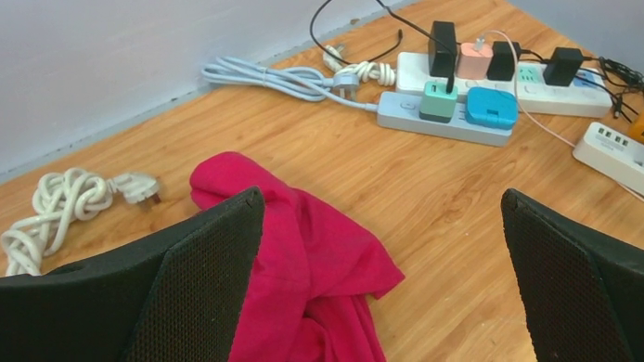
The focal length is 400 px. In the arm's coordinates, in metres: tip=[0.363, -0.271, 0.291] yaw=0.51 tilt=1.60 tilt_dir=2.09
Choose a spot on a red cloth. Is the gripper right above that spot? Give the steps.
Red cloth: pixel (324, 265)
Spot straight below the gripper: below the picture
Gap right in the picture ≈ -0.042 m
Gap up in the picture ≈ 0.065 m
Picture right, in the arm's axes = (cos(yaw), sin(yaw)) = (cos(0.51), sin(0.51)) = (0.873, 0.488)
Picture up, in the arm's axes = (-sin(yaw), cos(yaw)) = (-0.488, 0.873)
Move = gap right × picture right + gap up × picture up = -0.042 × (0.873, 0.488) + 0.065 × (-0.488, 0.873) = (-0.068, 0.036) m
Goal = tip + move = (0.363, -0.271) + (-0.068, 0.036) = (0.295, -0.235) m
Distance to move = √((-0.068)² + 0.036²) = 0.077 m
Lined up (within 0.02 m)? 0.077 ≥ 0.02, so no
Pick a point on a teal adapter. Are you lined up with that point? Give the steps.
Teal adapter: pixel (439, 101)
Spot straight below the gripper: below the picture
Gap right in the picture ≈ 0.072 m
Gap up in the picture ≈ 0.275 m
Picture right, in the arm's axes = (cos(yaw), sin(yaw)) = (cos(0.51), sin(0.51)) = (0.873, 0.488)
Picture up, in the arm's axes = (-sin(yaw), cos(yaw)) = (-0.488, 0.873)
Move = gap right × picture right + gap up × picture up = 0.072 × (0.873, 0.488) + 0.275 × (-0.488, 0.873) = (-0.071, 0.275) m
Goal = tip + move = (0.363, -0.271) + (-0.071, 0.275) = (0.292, 0.004) m
Distance to move = √((-0.071)² + 0.275²) = 0.284 m
Lined up (within 0.02 m)? 0.284 ≥ 0.02, so no
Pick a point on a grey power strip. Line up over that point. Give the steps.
Grey power strip: pixel (398, 106)
Spot straight below the gripper: below the picture
Gap right in the picture ≈ 0.026 m
Gap up in the picture ≈ 0.301 m
Picture right, in the arm's axes = (cos(yaw), sin(yaw)) = (cos(0.51), sin(0.51)) = (0.873, 0.488)
Picture up, in the arm's axes = (-sin(yaw), cos(yaw)) = (-0.488, 0.873)
Move = gap right × picture right + gap up × picture up = 0.026 × (0.873, 0.488) + 0.301 × (-0.488, 0.873) = (-0.124, 0.275) m
Goal = tip + move = (0.363, -0.271) + (-0.124, 0.275) = (0.239, 0.004) m
Distance to move = √((-0.124)² + 0.275²) = 0.302 m
Already lined up (within 0.02 m)? 0.302 ≥ 0.02, so no
